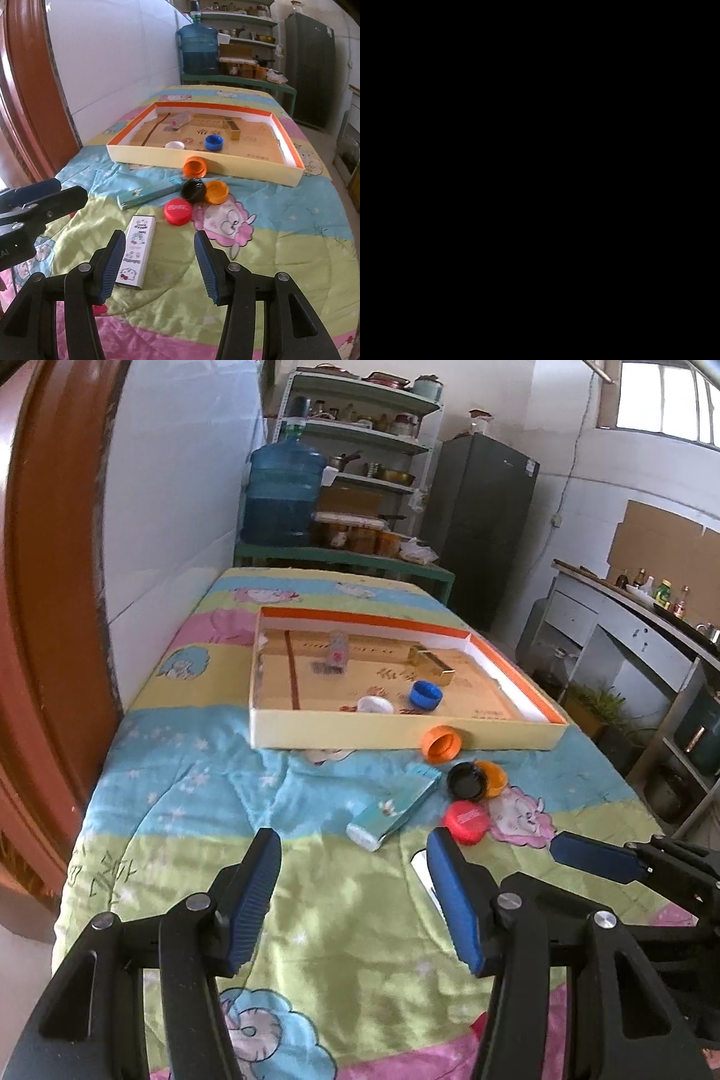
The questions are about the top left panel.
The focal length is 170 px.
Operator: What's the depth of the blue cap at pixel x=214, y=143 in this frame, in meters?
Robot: 0.286
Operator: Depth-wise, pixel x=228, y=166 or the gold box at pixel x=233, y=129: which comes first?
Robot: pixel x=228, y=166
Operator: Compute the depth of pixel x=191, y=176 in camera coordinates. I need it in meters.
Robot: 0.229
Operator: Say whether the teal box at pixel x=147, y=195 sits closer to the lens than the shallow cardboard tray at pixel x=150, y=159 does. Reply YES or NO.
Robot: YES.
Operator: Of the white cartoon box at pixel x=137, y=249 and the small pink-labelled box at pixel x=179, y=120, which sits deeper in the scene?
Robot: small pink-labelled box
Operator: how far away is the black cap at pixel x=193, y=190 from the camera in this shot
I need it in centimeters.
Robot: 19.3
